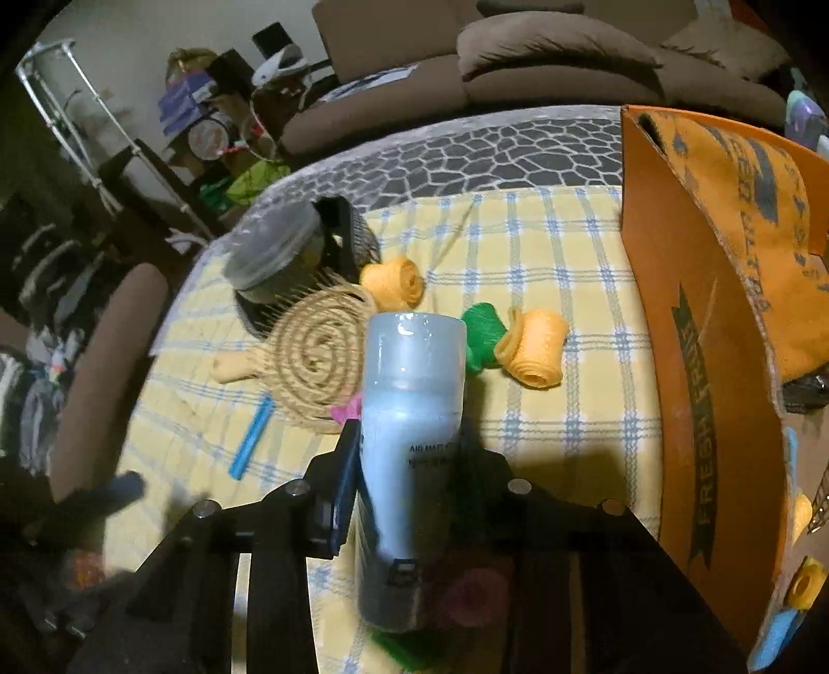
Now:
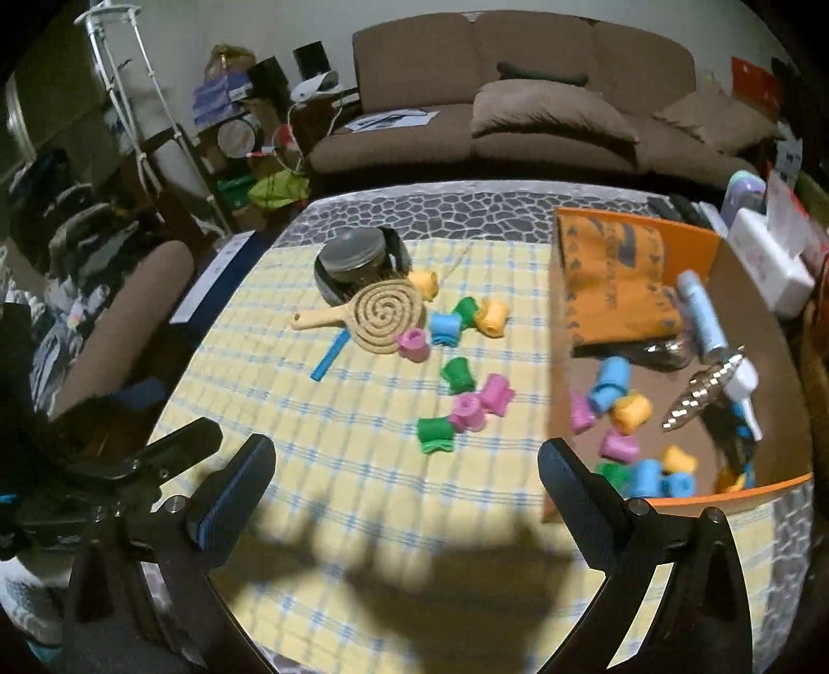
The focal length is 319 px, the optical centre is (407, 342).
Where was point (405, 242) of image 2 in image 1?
[369, 215]
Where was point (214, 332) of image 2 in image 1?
[149, 385]
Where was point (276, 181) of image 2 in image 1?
[253, 174]
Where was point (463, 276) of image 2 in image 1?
[468, 257]
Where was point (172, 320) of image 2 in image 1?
[151, 354]
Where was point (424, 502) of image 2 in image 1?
out of view
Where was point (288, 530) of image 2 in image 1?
out of view
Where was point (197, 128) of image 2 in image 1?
[166, 139]
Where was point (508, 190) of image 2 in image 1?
[520, 120]
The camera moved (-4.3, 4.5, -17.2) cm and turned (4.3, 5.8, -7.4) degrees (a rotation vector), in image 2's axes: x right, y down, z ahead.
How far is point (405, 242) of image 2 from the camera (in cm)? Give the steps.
Same point in image 1: (369, 215)
Lens distortion: too large to triangulate
Depth ≈ 44.9 cm
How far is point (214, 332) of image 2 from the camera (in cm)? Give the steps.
Same point in image 1: (149, 385)
Lens distortion: too large to triangulate
Depth ≈ 41.9 cm
